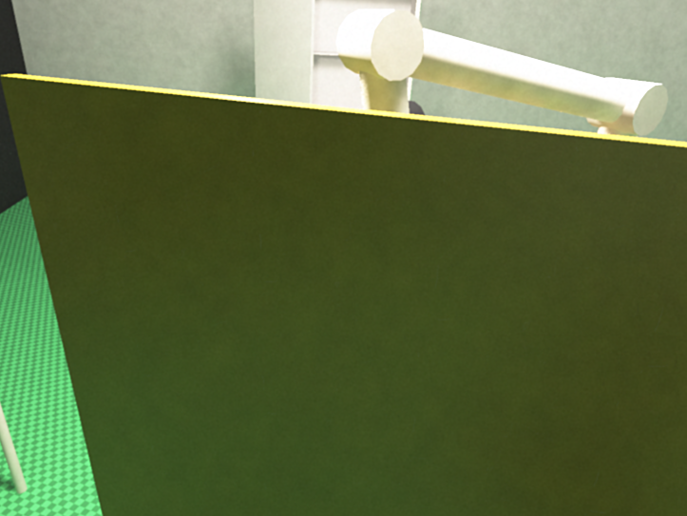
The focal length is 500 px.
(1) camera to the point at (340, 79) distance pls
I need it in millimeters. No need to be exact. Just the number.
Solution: 2770
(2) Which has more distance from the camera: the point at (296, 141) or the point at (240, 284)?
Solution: point at (240, 284)
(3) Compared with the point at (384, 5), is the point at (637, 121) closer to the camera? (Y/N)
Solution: Y
